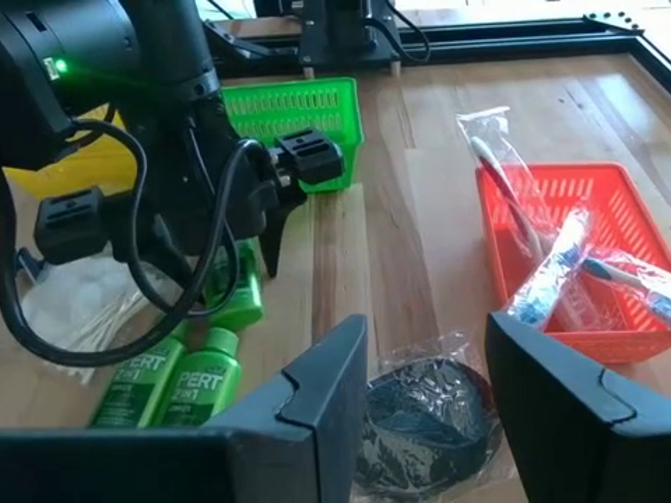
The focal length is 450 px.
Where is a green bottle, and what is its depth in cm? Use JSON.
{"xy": [200, 396], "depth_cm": 25.8}
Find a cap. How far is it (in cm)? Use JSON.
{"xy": [221, 341], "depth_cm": 28.8}
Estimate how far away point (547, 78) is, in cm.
54.2
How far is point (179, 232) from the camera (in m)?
0.250
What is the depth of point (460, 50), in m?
0.564
